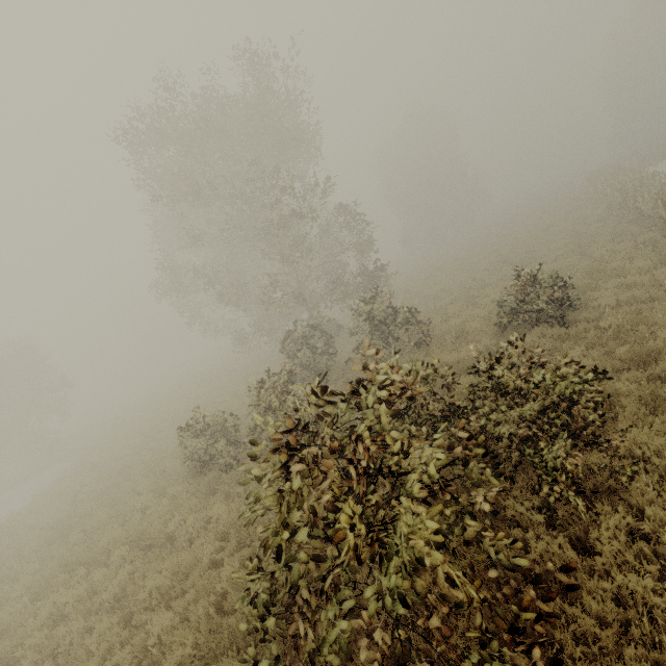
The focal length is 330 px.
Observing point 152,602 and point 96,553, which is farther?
point 96,553

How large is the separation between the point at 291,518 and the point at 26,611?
10416 millimetres

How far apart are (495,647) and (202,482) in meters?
9.64

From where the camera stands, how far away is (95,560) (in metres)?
9.52

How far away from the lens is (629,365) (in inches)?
270

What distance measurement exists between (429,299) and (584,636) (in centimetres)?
1743

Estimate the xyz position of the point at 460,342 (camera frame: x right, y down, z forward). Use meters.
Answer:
(4.79, 0.37, 12.52)

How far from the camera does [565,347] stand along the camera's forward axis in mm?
8594

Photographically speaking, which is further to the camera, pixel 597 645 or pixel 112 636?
pixel 112 636

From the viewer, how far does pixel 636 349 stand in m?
6.63

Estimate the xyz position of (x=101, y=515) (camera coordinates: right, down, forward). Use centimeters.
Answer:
(-807, 636, 1160)

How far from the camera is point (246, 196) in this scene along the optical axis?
16625mm

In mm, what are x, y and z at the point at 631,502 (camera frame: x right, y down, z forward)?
(4043, 2293, 4516)

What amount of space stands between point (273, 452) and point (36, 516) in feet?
62.0

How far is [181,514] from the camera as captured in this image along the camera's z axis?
9766 mm

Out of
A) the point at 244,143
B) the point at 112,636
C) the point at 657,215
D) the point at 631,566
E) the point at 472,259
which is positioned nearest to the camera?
the point at 631,566

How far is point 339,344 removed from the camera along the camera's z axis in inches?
767

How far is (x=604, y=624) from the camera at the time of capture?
11.9 feet

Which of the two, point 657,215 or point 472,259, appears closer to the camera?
point 657,215

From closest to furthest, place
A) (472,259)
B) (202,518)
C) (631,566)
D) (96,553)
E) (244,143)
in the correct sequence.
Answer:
1. (631,566)
2. (202,518)
3. (96,553)
4. (244,143)
5. (472,259)

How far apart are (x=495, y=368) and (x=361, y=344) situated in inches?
307

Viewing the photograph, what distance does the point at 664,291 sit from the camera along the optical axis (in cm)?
921

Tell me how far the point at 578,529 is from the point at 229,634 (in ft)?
18.2
